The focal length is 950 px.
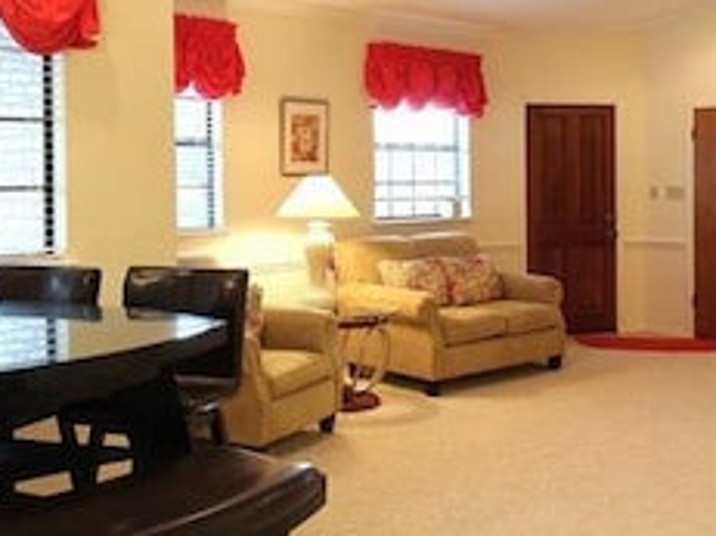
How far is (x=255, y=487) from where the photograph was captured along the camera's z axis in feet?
6.44

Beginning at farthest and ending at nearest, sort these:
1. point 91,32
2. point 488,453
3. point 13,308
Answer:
point 488,453
point 91,32
point 13,308

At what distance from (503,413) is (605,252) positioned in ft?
10.7

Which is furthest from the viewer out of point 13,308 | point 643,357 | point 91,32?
point 643,357

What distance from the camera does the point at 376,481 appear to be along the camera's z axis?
4.06 meters

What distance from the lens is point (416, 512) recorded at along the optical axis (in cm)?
370

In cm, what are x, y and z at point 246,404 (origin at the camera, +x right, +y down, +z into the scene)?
(-52, 61, 426)

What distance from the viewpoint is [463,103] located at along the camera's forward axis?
749cm

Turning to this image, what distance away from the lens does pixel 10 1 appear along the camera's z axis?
3.10m

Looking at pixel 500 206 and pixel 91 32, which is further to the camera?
pixel 500 206

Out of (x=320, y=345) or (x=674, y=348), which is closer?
(x=320, y=345)

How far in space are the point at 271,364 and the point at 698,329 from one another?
4531 millimetres

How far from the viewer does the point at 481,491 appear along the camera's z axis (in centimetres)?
398

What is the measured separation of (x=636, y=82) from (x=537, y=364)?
2.83 m

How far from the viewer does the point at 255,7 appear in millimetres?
6253

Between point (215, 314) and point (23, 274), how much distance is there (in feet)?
2.28

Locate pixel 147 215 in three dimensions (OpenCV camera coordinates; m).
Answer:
(-0.83, -0.21, 3.63)

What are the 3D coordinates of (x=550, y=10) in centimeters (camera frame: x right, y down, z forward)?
(145, -199, 741)

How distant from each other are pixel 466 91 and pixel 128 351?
19.7ft

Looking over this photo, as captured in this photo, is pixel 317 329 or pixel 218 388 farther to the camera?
pixel 317 329

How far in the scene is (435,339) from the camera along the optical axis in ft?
18.5

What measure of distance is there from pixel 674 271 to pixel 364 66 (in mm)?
3072

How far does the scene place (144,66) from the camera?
11.8 ft
